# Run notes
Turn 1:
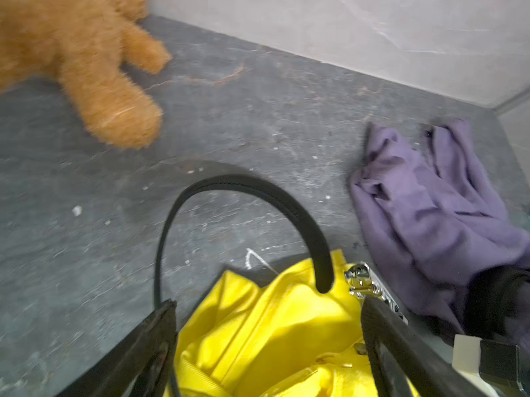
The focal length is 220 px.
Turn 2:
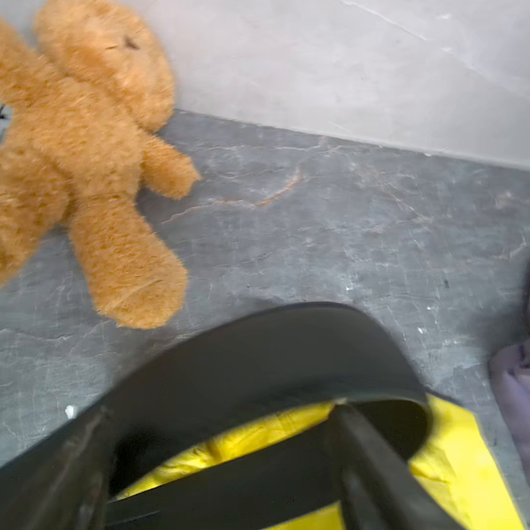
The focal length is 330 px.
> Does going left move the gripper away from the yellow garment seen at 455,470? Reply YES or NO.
YES
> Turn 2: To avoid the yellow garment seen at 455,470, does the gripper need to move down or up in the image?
up
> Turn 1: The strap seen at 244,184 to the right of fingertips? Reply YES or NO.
NO
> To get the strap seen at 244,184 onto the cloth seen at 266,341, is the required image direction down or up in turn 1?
down
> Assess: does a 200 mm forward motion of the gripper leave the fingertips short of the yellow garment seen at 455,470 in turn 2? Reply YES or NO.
NO
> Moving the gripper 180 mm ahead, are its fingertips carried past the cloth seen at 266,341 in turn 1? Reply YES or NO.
YES
